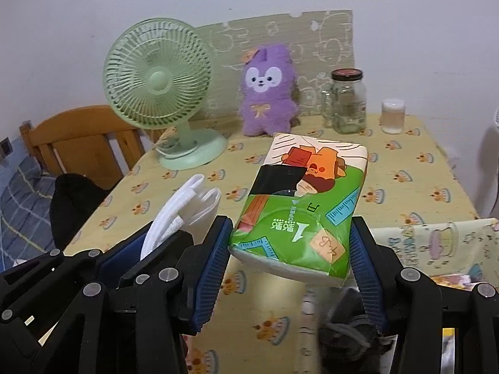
Suppose the image is rotated 180 degrees. Which of the purple plush toy or the green-orange tissue pack would end up nearer the top edge? The green-orange tissue pack.
Would placing the green-orange tissue pack require less free space than placing the purple plush toy? Yes.
Claim one says the green-orange tissue pack is the smaller object; claim two says the purple plush toy is the smaller object. Which is right, claim one or claim two? Claim one.
Would it be accurate to say the green-orange tissue pack is farther from the camera than the purple plush toy? No.
